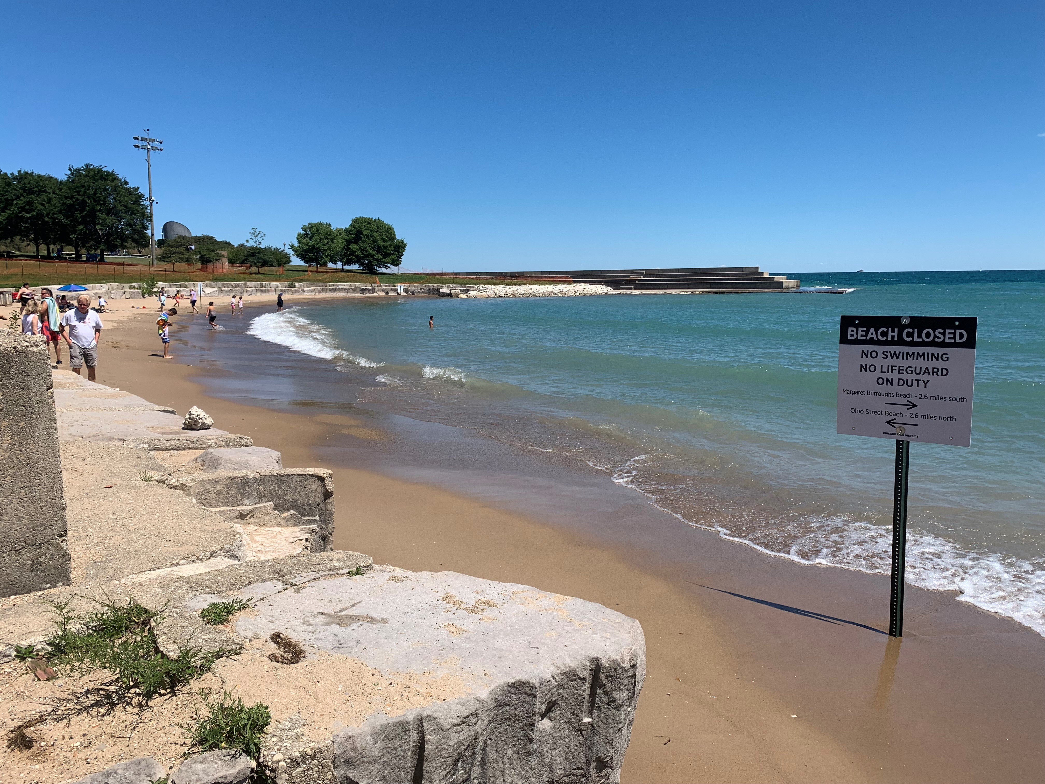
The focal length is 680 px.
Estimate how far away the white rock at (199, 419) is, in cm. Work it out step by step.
Endpoints: (183, 421), (213, 421)
Actual span ≈ 34.1 cm
Span in the image = 213 - 183 = 30 px
Depth = focal length · actual span / span in the image = 680 · 34.1 / 30 = 772.9 cm
